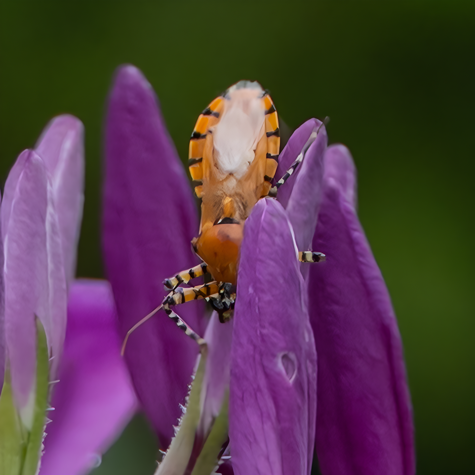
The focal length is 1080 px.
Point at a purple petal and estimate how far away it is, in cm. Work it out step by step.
Position in the image: (148, 245)
Opposite edges: (128, 65), (165, 444)
Span in the image = √((165 − 128)² + (444 − 65)²) = 381 px
Actual span ≈ 2.2 cm
Distance = focal length × actual span ÷ span in the image = 1080 × 2.2 ÷ 381 = 6.2 cm
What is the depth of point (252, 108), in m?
0.05
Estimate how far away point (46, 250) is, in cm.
5.6
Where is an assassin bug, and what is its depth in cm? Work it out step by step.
Position in the image: (228, 192)
Opposite edges: (192, 337), (257, 82)
Span in the image = √((257 − 192)² + (337 − 82)²) = 263 px
Actual span ≈ 1.3 cm
Distance = focal length × actual span ÷ span in the image = 1080 × 1.3 ÷ 263 = 5.3 cm
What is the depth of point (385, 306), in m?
0.05
